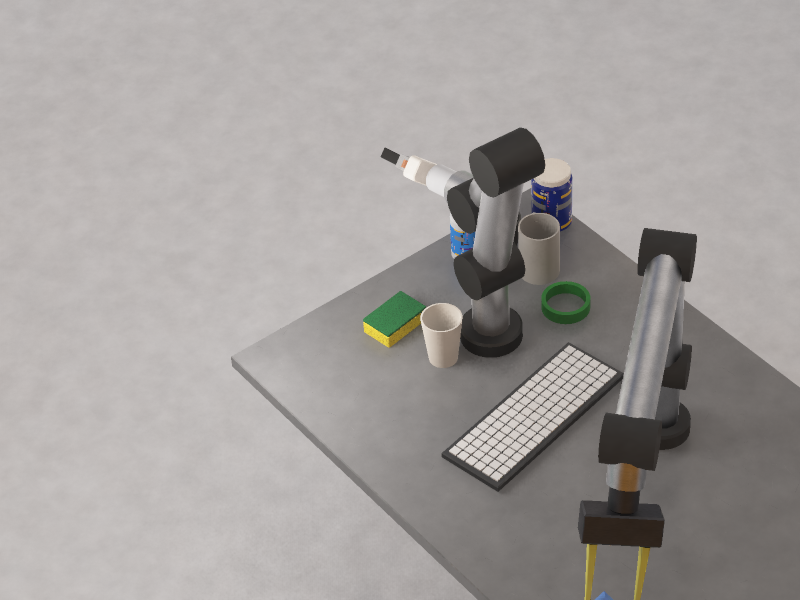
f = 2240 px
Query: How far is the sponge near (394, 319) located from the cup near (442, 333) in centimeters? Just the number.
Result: 16
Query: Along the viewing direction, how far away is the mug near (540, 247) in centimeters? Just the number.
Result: 421
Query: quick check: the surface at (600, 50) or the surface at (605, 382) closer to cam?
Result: surface at (605, 382)
